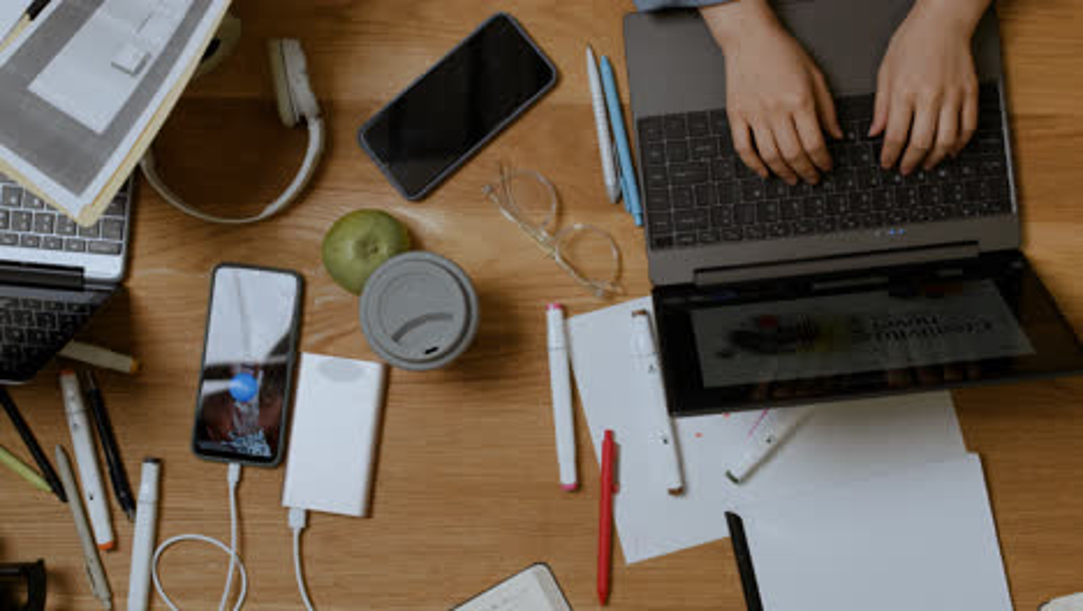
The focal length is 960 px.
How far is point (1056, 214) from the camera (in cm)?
75.5
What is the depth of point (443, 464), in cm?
76.2
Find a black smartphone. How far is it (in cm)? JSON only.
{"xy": [248, 364], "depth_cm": 76.5}
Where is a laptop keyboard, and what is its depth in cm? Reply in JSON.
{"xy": [829, 207], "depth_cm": 73.2}
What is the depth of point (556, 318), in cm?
76.0
